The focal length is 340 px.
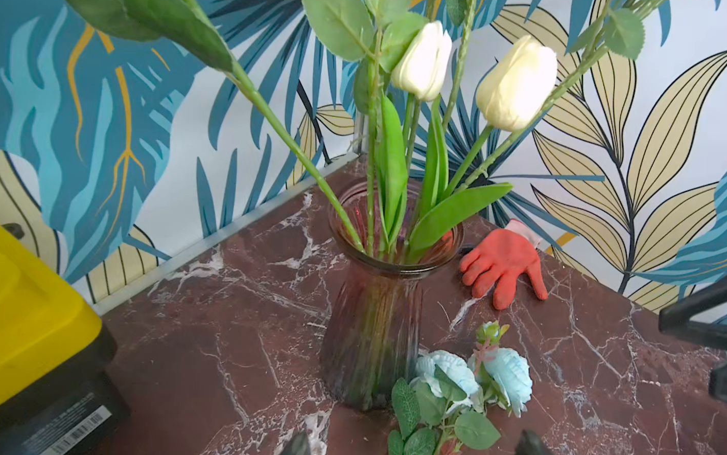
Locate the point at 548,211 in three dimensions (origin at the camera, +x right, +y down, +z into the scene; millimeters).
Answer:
(340, -28, 589)

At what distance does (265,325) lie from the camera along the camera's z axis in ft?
1.395

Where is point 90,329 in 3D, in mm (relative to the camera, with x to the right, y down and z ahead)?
(-178, 64, 252)

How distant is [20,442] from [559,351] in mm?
529

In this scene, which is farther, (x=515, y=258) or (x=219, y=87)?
(x=515, y=258)

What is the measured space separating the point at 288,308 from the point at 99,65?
0.946 feet

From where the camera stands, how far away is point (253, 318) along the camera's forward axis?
16.92 inches

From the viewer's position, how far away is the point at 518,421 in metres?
0.363

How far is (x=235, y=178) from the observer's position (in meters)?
0.546

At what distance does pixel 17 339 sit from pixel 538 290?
541 mm

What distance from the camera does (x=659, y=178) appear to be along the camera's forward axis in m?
0.459

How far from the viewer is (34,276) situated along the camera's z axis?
0.827ft

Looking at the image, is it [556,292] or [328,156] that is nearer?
[556,292]

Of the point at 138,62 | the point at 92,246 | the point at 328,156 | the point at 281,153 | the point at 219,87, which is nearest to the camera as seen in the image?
the point at 138,62

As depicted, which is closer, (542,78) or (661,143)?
(542,78)

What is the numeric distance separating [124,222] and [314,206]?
0.246 metres

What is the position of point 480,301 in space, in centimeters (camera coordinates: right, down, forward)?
(17.4, 10.3, 48.2)

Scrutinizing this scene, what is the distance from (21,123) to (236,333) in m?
0.252

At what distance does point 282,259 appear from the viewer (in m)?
0.501

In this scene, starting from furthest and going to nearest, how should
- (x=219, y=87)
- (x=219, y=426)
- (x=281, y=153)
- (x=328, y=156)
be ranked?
1. (x=328, y=156)
2. (x=281, y=153)
3. (x=219, y=87)
4. (x=219, y=426)

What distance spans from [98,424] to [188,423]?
0.066 meters

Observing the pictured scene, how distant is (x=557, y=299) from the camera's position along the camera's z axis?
0.501m

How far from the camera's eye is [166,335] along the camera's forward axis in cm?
40.6
